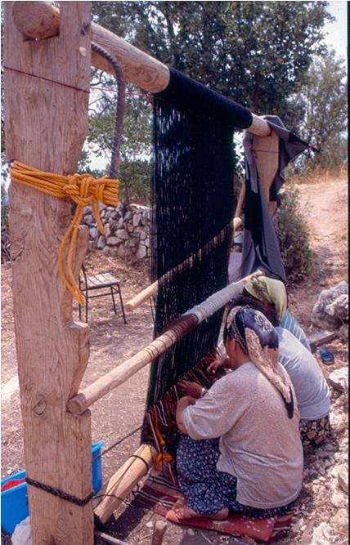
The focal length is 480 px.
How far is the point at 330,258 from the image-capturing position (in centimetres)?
736

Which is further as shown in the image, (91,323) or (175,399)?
(91,323)

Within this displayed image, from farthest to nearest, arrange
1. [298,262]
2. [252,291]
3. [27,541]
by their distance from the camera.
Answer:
1. [298,262]
2. [252,291]
3. [27,541]

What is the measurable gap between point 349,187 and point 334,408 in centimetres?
248

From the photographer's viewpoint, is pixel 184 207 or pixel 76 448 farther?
pixel 184 207

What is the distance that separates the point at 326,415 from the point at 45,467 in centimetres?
166

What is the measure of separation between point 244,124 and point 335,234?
18.6 ft

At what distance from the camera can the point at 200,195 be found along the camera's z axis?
8.89 ft

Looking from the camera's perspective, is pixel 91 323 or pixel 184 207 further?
pixel 91 323

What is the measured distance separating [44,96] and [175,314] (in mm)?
1433

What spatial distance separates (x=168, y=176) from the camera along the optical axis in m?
2.35

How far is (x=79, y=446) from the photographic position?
1.72m

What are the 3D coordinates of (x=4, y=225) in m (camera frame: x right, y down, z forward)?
(-2.70, -0.74, 7.64)

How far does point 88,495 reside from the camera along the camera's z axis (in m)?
1.80

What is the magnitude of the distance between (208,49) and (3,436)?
5462mm

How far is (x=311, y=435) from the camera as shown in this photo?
8.99 ft

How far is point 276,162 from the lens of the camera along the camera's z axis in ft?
11.4

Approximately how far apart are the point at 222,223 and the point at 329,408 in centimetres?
134

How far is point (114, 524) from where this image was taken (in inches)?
89.5

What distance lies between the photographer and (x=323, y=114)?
14453 millimetres

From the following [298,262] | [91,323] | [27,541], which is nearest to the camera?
[27,541]

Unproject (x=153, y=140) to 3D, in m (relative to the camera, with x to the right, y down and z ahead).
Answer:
(-0.10, -0.60, 2.21)

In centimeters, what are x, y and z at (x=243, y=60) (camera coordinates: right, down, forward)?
(91, -283, 642)
